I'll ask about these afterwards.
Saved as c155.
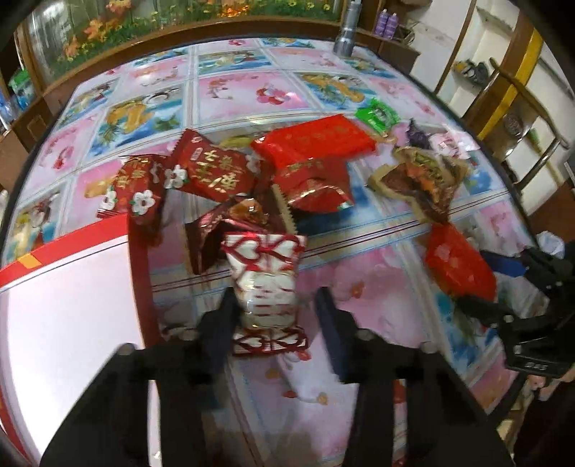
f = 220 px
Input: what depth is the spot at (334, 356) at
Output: 76mm.
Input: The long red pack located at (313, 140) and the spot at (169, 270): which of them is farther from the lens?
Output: The long red pack located at (313, 140).
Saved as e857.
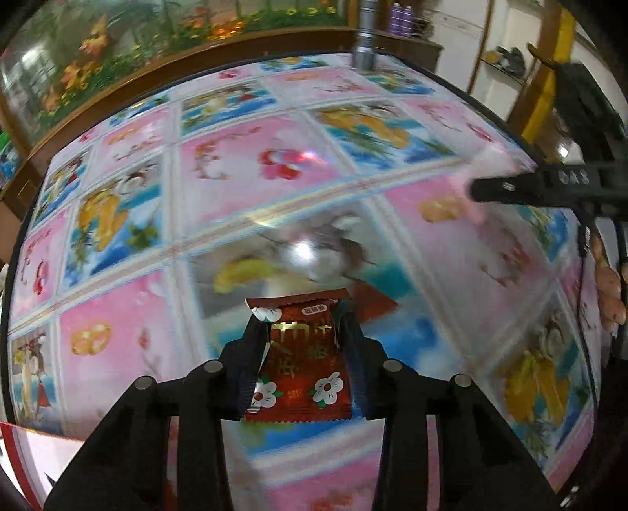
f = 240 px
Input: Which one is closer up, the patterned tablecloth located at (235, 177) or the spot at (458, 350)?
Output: The spot at (458, 350).
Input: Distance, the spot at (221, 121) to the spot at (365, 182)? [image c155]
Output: 152mm.
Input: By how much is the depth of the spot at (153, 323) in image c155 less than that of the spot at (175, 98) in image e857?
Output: 183mm.
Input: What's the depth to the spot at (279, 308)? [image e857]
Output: 104mm.
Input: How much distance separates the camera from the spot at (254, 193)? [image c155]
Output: 137mm.
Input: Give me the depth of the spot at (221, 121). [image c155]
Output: 200mm.
